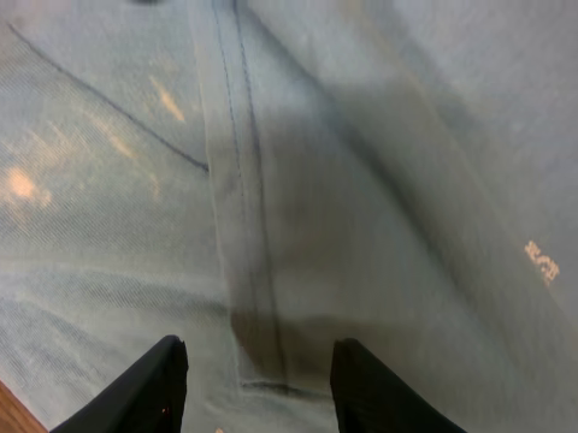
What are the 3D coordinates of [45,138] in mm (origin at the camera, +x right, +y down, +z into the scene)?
(-82, -26, 125)

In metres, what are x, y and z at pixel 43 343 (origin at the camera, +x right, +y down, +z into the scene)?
(-0.087, 0.045, 0.131)

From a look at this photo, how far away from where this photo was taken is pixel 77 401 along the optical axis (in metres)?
0.129

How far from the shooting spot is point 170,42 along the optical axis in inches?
4.87

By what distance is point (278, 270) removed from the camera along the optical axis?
122mm

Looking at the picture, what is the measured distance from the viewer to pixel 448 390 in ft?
0.380

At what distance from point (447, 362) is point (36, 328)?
0.445ft

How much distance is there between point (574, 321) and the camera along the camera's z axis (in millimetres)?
112

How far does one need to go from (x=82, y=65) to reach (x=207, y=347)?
10.4 cm

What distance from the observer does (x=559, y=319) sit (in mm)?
112

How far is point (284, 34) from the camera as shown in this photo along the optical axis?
11.9cm

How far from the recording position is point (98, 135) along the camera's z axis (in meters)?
0.126

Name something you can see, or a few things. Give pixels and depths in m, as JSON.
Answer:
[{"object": "shirt", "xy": [418, 158], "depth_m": 0.116}]

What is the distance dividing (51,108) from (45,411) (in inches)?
4.17

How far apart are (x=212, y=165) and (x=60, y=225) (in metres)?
0.055
